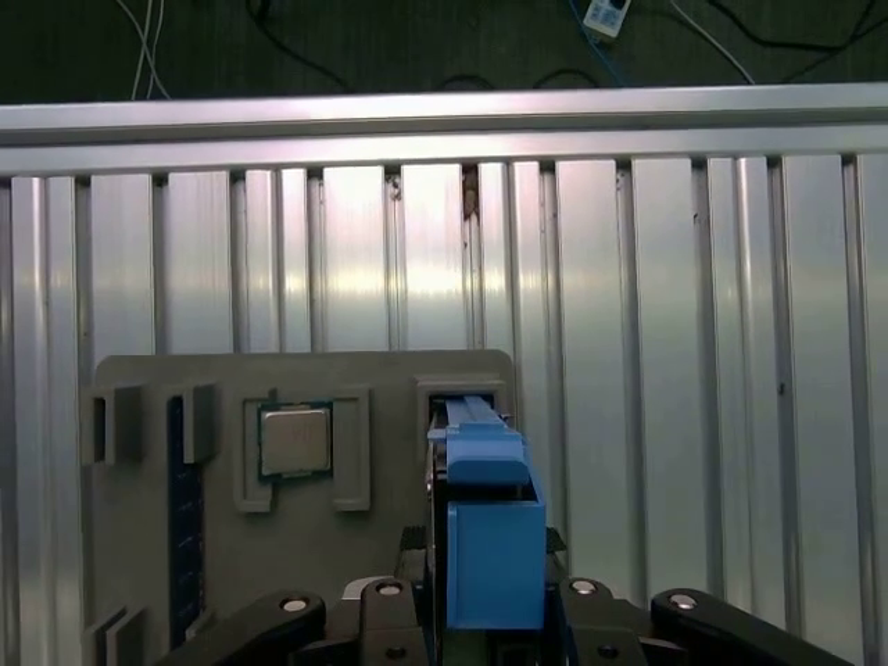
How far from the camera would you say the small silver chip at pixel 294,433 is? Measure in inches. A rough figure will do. Roughly 10 in from the viewpoint.
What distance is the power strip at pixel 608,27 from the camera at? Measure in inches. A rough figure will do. Estimated at 44 in.
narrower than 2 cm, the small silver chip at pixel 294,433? no
